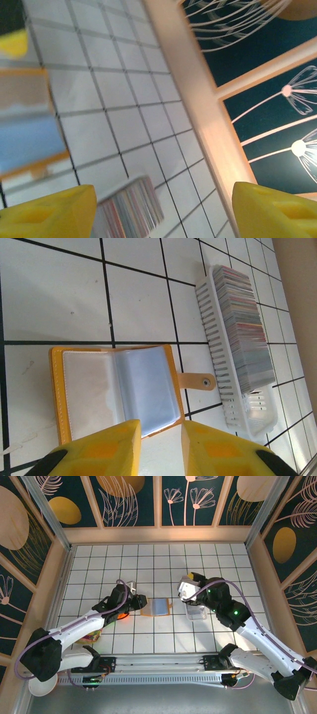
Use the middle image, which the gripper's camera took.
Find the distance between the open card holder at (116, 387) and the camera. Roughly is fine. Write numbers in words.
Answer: Twenty-one centimetres
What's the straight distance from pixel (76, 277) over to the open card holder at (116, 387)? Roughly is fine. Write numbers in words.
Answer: Twelve centimetres
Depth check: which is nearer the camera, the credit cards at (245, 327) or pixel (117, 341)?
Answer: Pixel (117, 341)
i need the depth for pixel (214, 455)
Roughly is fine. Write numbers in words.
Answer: Seven centimetres
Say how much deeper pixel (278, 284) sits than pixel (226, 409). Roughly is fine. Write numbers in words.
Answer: Twenty-seven centimetres
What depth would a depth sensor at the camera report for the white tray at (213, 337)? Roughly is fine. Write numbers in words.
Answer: Thirty-one centimetres
